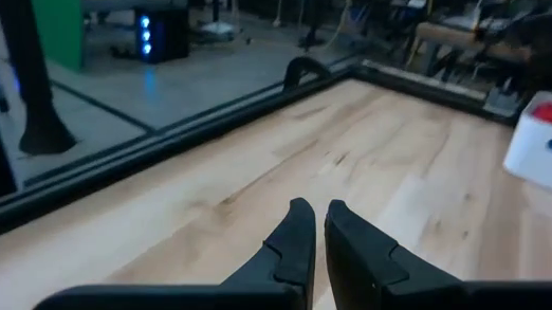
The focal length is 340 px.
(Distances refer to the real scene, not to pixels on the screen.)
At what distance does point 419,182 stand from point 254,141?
18.8 cm

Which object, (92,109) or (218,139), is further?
(92,109)

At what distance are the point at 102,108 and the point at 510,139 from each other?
2.14 metres

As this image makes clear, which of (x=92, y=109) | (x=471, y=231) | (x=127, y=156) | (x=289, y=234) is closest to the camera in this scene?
(x=289, y=234)

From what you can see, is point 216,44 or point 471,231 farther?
point 216,44

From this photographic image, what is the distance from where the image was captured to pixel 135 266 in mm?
241

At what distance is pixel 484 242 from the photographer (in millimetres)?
292

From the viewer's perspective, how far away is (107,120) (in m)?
1.97

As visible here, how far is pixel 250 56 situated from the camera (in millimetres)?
3229

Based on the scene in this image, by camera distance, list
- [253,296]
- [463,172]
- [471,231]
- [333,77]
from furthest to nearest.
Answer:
1. [333,77]
2. [463,172]
3. [471,231]
4. [253,296]

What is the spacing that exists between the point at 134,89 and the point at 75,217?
2.26 metres

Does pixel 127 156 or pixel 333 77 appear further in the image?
pixel 333 77

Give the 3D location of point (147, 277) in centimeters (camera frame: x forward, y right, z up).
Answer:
(23.3, -8.7, -8.3)

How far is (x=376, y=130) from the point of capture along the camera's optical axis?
0.46 meters

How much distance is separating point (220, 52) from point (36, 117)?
1835mm

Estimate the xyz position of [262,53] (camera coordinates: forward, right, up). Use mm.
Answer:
(3333, -126, 983)

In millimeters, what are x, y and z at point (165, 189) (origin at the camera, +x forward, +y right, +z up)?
(311, -100, -32)

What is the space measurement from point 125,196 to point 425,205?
0.913 feet

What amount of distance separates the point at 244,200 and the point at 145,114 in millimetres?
1916

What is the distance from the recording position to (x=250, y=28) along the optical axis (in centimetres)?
411.8

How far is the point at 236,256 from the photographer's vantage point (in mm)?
256

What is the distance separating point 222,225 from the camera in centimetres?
28.1

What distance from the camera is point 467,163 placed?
1.328ft
